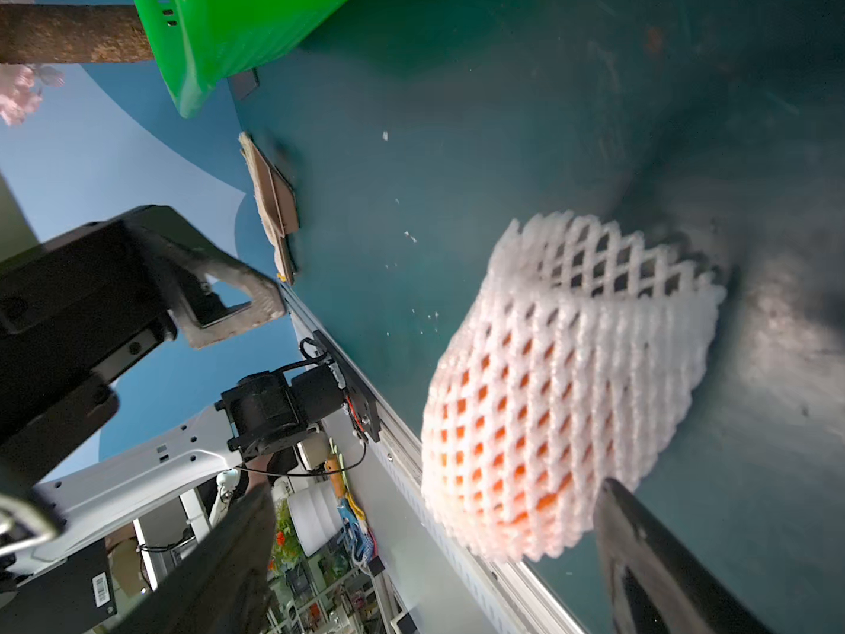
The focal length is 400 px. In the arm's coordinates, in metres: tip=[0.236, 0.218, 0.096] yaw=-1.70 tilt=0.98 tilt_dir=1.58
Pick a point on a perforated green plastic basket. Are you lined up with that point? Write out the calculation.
Perforated green plastic basket: at (229, 7)
Going straight down, the gripper lands at: (532, 438)
Error right in the picture ≈ -0.154 m
Error up in the picture ≈ 0.094 m
Picture right, in the arm's axes = (cos(yaw), sin(yaw)) = (cos(-1.70), sin(-1.70)) = (-0.129, -0.992)
Picture up, in the arm's axes = (-sin(yaw), cos(yaw)) = (0.992, -0.129)
Move = error right × picture right + error up × picture up = -0.154 × (-0.129, -0.992) + 0.094 × (0.992, -0.129) = (0.113, 0.141) m
Target = tip + move = (0.236, 0.218) + (0.113, 0.141) = (0.349, 0.359) m
Distance to move = √(0.113² + 0.141²) = 0.181 m
Lined up (within 0.02 m)? 0.181 ≥ 0.02, so no
